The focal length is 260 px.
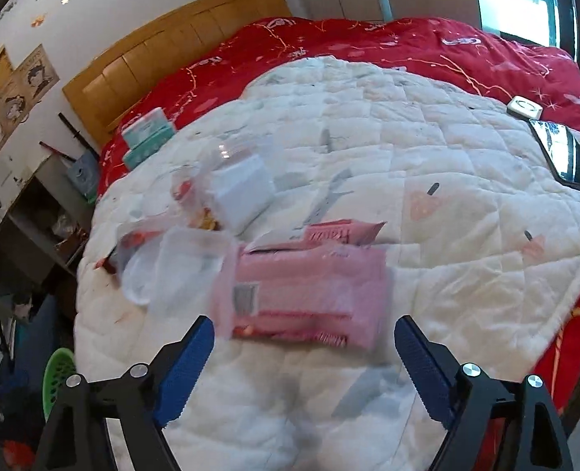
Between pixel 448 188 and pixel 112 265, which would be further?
pixel 112 265

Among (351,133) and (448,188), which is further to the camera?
(351,133)

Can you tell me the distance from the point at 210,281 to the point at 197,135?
0.388 meters

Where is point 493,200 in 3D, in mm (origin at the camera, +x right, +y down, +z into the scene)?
(155, -30, 150)

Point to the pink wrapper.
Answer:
[307, 295]

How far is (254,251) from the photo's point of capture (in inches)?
7.31

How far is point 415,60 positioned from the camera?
0.482m

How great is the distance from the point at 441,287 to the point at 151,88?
6.258ft

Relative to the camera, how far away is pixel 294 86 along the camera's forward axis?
531 mm

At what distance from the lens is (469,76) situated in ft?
1.210

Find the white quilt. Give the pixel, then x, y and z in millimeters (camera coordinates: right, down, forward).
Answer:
[448, 184], at (120, -41, 167)

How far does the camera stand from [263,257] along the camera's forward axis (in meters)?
0.172

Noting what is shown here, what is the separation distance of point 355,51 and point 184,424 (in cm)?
96.8

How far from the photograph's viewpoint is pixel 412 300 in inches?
5.58

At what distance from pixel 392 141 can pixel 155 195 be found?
35.6cm

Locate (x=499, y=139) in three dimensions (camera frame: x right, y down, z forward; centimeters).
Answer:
(24.2, -11.8, 20.8)

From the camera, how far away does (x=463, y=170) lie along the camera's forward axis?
0.178m

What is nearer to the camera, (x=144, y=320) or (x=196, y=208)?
(x=144, y=320)

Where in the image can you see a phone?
[568,158]

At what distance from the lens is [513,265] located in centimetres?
11.8
